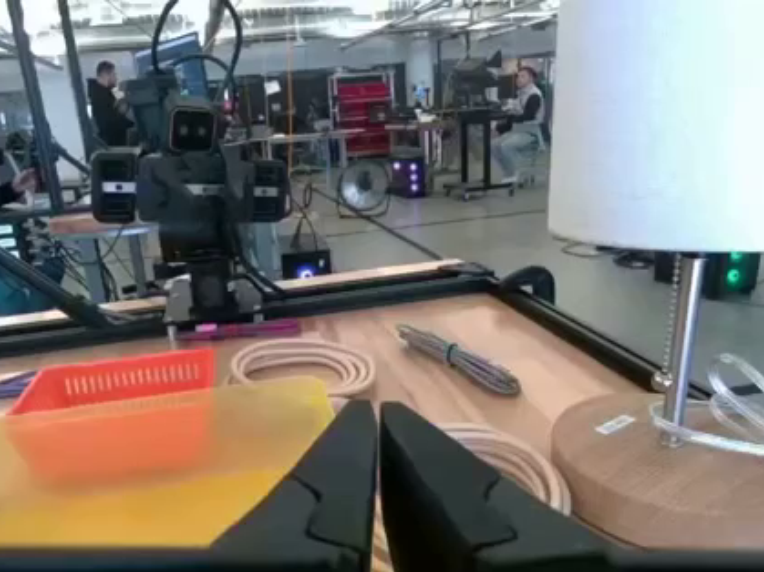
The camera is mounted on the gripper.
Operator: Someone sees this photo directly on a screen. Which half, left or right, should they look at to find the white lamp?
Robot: Right.
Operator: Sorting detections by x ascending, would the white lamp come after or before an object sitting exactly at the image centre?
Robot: After.
